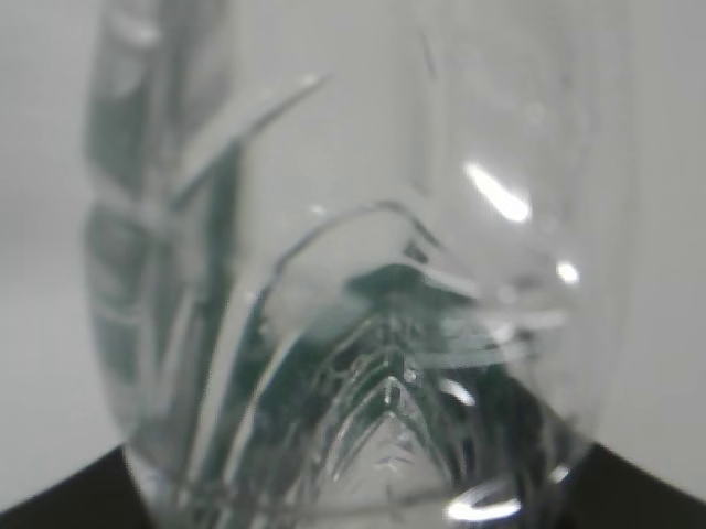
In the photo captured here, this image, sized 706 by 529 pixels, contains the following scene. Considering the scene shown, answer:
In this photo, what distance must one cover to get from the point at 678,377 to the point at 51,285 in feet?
1.246

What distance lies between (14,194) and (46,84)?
65 mm

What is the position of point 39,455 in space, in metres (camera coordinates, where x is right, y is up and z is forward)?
(-0.186, -0.125, 0.321)

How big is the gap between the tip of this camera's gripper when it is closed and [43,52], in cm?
27.7

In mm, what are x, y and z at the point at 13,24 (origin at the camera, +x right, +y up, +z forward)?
(-176, 114, 281)

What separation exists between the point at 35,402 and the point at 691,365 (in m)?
0.389

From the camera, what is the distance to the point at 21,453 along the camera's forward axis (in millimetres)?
319

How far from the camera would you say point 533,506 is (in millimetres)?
66

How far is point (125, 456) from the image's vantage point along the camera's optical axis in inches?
2.99

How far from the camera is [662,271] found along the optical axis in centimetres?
33.8

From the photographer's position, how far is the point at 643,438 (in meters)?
0.335

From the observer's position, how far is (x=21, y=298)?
319mm

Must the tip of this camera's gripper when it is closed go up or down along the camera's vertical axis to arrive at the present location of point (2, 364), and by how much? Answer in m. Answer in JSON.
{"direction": "down", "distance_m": 0.044}

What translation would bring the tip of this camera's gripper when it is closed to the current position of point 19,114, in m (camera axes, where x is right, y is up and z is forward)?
(-0.182, 0.097, 0.176)

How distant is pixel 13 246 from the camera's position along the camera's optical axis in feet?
1.032

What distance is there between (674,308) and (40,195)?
0.386m

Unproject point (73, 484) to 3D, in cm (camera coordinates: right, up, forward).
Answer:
(-3.5, -3.0, 6.8)

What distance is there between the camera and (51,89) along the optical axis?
30.7 cm

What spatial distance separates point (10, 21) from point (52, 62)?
29 millimetres

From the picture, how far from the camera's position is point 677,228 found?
0.335 meters

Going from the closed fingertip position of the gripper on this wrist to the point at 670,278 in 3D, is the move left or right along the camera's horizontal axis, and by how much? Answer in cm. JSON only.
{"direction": "right", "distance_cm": 19.5}
